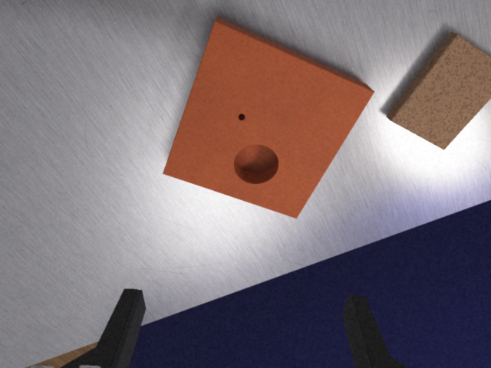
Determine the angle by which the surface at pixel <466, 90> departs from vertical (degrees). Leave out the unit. 90
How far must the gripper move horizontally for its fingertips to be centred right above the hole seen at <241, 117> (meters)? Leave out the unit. 0.015
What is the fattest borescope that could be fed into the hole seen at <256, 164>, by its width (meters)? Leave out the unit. 0.036
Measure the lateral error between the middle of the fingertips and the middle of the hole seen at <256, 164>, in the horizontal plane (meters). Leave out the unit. 0.027
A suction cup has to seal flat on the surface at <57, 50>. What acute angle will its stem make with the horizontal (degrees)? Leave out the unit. 90
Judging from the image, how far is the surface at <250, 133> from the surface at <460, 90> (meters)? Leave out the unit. 0.159
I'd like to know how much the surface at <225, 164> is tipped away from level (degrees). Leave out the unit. 0
